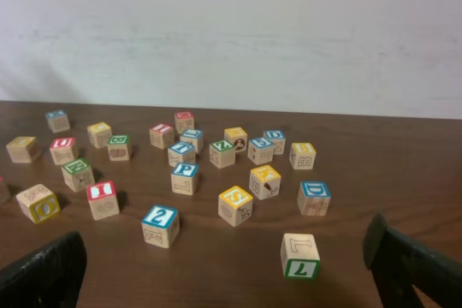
**Is the yellow-faced cube at (264, 180) narrow enough to fit in the gripper, which opens to 2 centimetres? True or false?**
False

**Please state how far the yellow-faced cube at (264, 180) has to travel left/right, up/down and forward/back, in directions relative to the camera, to get to the green-lettered cube at (299, 248). No need to be exact.**
Right 2 centimetres, down 5 centimetres and back 9 centimetres

